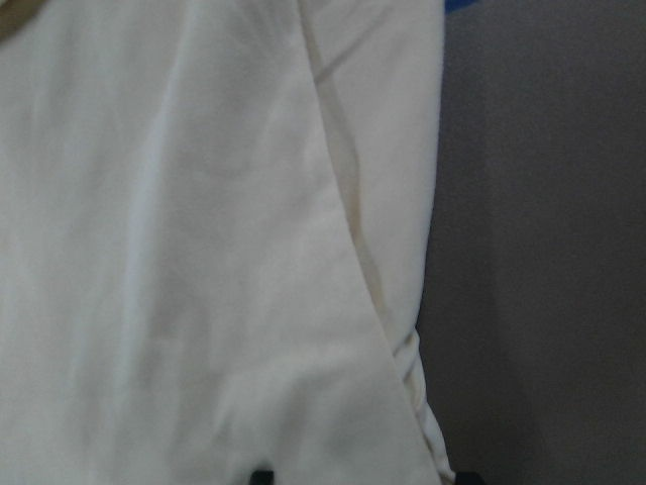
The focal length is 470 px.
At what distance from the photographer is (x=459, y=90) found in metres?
0.150

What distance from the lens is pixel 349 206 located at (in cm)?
15.7

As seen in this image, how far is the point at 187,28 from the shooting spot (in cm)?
15.8

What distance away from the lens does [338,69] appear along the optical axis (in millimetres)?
155

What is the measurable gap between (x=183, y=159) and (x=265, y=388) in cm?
8.5

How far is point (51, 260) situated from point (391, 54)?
14.7cm

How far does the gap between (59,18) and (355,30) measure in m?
0.108

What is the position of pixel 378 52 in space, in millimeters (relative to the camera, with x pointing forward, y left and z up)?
(152, -18, 62)

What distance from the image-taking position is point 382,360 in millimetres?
154

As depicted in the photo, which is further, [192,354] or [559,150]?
[192,354]

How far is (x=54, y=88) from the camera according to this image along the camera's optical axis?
0.173 metres

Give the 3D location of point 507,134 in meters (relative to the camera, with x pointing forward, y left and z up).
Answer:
(0.149, -0.058, 0.034)

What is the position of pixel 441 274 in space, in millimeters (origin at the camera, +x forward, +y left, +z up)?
(156, -39, -11)

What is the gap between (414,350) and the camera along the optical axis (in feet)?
0.514

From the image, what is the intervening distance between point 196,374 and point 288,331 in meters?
0.038

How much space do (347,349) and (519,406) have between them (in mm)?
60

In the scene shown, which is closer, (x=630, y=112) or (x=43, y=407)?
(x=630, y=112)

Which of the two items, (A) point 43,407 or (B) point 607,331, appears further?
(A) point 43,407

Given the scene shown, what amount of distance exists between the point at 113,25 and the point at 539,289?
17.1 centimetres

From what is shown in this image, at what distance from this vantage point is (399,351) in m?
0.155

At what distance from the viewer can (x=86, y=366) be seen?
177 millimetres
